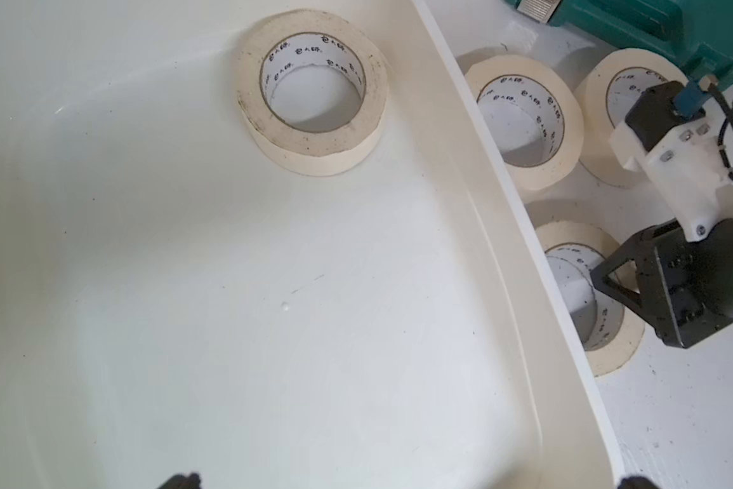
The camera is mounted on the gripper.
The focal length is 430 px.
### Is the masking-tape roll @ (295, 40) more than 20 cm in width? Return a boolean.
False

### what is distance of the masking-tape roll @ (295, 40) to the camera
33.8 cm

